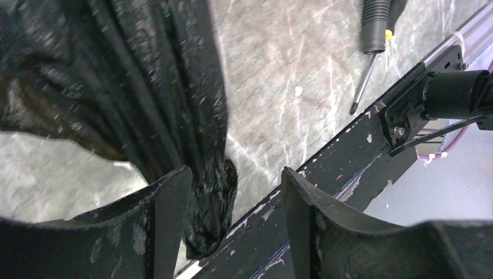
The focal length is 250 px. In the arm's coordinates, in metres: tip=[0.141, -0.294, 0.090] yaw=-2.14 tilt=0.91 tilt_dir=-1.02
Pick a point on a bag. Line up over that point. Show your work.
Bag: pixel (111, 84)
Going straight down, the gripper lands at: (198, 155)
Offset right in the picture ≈ -0.061 m
Offset up in the picture ≈ 0.053 m
Picture right, in the arm's axes = (cos(yaw), sin(yaw)) = (cos(-2.14), sin(-2.14)) = (-0.539, -0.842)
Picture up, in the arm's axes = (-sin(yaw), cos(yaw)) = (0.842, -0.539)
Move = offset right × picture right + offset up × picture up = -0.061 × (-0.539, -0.842) + 0.053 × (0.842, -0.539) = (0.078, 0.023) m
Goal = tip + move = (0.141, -0.294) + (0.078, 0.023) = (0.219, -0.271) m
Distance to move = √(0.078² + 0.023²) = 0.081 m
Lined up already (within 0.02 m)? 0.081 ≥ 0.02, so no
